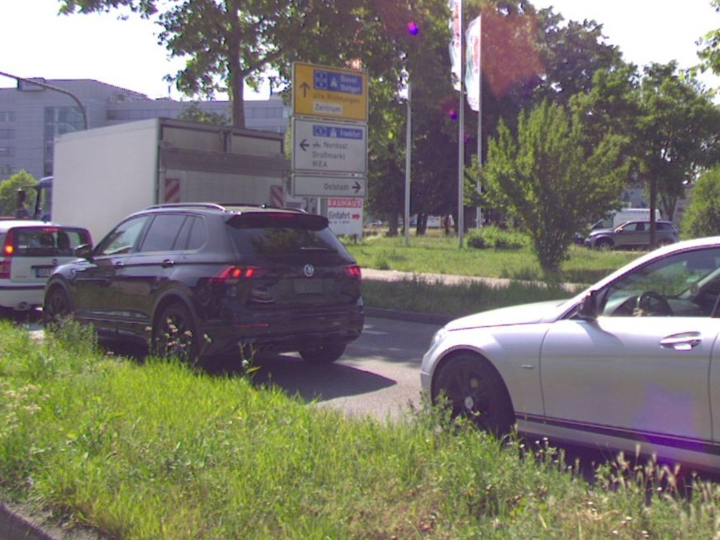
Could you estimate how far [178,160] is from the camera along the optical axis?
46.4 feet

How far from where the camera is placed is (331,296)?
811 cm

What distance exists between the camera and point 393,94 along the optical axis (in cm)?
1974

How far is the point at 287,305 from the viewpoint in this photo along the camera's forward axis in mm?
7786

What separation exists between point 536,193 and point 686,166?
8503mm

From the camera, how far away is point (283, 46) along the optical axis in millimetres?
20845

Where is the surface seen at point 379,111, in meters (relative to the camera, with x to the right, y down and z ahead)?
(0.52, -4.12, 21.72)

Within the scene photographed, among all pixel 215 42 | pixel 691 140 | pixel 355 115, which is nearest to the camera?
pixel 355 115

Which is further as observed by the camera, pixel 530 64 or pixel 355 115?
pixel 530 64

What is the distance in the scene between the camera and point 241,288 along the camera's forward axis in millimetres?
7523

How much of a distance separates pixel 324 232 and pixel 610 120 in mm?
23467

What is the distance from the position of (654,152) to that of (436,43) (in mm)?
11169

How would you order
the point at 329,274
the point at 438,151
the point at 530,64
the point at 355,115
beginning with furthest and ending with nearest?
1. the point at 438,151
2. the point at 530,64
3. the point at 355,115
4. the point at 329,274

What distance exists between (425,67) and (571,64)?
6052cm

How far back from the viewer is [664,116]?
27340 millimetres

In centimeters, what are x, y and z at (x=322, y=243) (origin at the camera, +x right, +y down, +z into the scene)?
(-35, -26, 810)

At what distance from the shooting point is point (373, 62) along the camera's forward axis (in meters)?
19.4

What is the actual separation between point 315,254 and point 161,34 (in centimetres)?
1543

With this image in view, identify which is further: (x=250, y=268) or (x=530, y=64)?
(x=530, y=64)

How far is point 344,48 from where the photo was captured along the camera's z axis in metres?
21.8

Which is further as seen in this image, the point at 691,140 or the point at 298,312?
the point at 691,140

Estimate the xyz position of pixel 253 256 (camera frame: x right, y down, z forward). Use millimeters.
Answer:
(-944, -127, 7630)

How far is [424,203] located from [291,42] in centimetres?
4016
